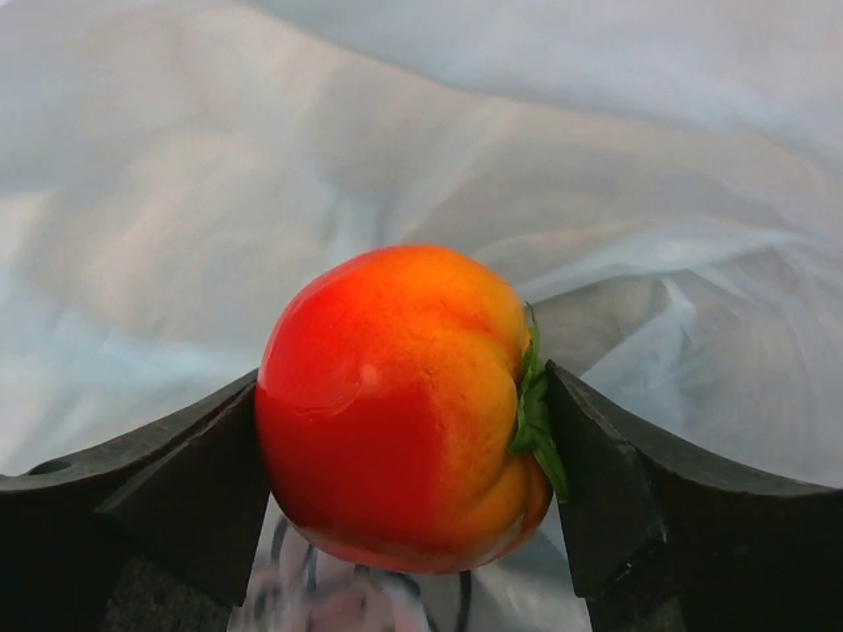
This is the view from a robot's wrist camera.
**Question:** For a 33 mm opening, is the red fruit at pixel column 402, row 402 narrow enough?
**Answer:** No.

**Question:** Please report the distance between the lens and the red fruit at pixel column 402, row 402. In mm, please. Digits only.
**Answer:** 104

